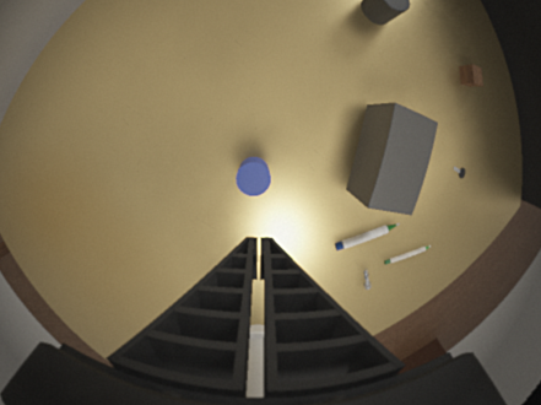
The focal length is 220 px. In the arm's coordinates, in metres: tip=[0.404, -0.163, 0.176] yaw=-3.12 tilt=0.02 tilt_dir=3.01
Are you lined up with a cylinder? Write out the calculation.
Cylinder: pixel (253, 177)
Where the gripper would land: (257, 181)
Gap right in the picture ≈ -0.005 m
Gap up in the picture ≈ 0.004 m
Picture right, in the arm's axes = (cos(yaw), sin(yaw)) = (cos(-3.12), sin(-3.12)) = (-1.000, -0.022)
Picture up, in the arm's axes = (-sin(yaw), cos(yaw)) = (0.022, -1.000)
Move = gap right * picture right + gap up * picture up = -0.005 * (-1.000, -0.022) + 0.004 * (0.022, -1.000) = (0.005, -0.004) m
Target = tip + move = (0.404, -0.163) + (0.005, -0.004) = (0.409, -0.167) m
Length of the move = sqrt(0.005^2 + (-0.004)^2) = 0.006 m
Lined up (within 0.02 m)? 0.006 < 0.02, so yes
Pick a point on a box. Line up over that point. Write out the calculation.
Box: pixel (391, 157)
Where the gripper would land: (257, 181)
Gap right in the picture ≈ 0.145 m
Gap up in the picture ≈ 0.036 m
Picture right, in the arm's axes = (cos(yaw), sin(yaw)) = (cos(-3.12), sin(-3.12)) = (-1.000, -0.022)
Picture up, in the arm's axes = (-sin(yaw), cos(yaw)) = (0.022, -1.000)
Move = gap right * picture right + gap up * picture up = 0.145 * (-1.000, -0.022) + 0.036 * (0.022, -1.000) = (-0.144, -0.039) m
Target = tip + move = (0.404, -0.163) + (-0.144, -0.039) = (0.260, -0.202) m
Length of the move = sqrt((-0.144)^2 + (-0.039)^2) = 0.149 m
Lined up before the move (within 0.02 m)? 0.149 >= 0.02, so no
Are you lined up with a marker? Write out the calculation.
Marker: pixel (363, 237)
Where the gripper would land: (257, 181)
Gap right in the picture ≈ 0.160 m
Gap up in the picture ≈ -0.093 m
Picture right, in the arm's axes = (cos(yaw), sin(yaw)) = (cos(-3.12), sin(-3.12)) = (-1.000, -0.022)
Picture up, in the arm's axes = (-sin(yaw), cos(yaw)) = (0.022, -1.000)
Move = gap right * picture right + gap up * picture up = 0.160 * (-1.000, -0.022) + (-0.093) * (0.022, -1.000) = (-0.162, 0.089) m
Target = tip + move = (0.404, -0.163) + (-0.162, 0.089) = (0.242, -0.074) m
Length of the move = sqrt((-0.162)^2 + 0.089^2) = 0.185 m
Lined up (within 0.02 m)? 0.185 >= 0.02, so no
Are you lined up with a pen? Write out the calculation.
Pen: pixel (405, 255)
Where the gripper would land: (257, 181)
Gap right in the picture ≈ 0.265 m
Gap up in the picture ≈ -0.146 m
Picture right, in the arm's axes = (cos(yaw), sin(yaw)) = (cos(-3.12), sin(-3.12)) = (-1.000, -0.022)
Picture up, in the arm's axes = (-sin(yaw), cos(yaw)) = (0.022, -1.000)
Move = gap right * picture right + gap up * picture up = 0.265 * (-1.000, -0.022) + (-0.146) * (0.022, -1.000) = (-0.268, 0.140) m
Target = tip + move = (0.404, -0.163) + (-0.268, 0.140) = (0.136, -0.023) m
Length of the move = sqrt((-0.268)^2 + 0.140^2) = 0.302 m
Lined up (within 0.02 m)? 0.302 >= 0.02, so no
